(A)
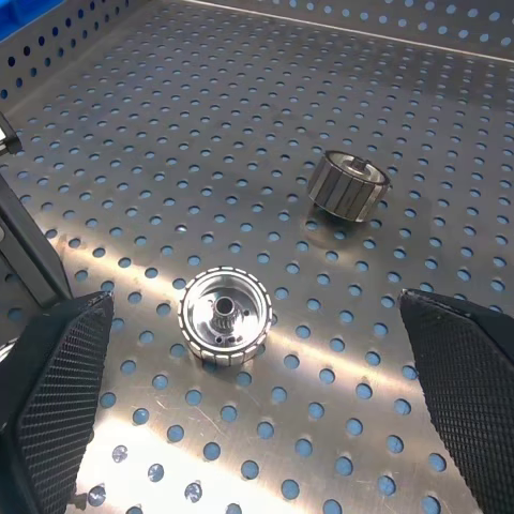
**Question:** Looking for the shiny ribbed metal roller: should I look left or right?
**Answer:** right

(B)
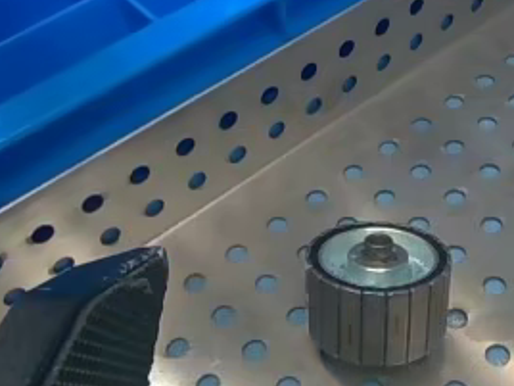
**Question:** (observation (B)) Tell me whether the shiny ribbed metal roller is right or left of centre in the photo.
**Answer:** right

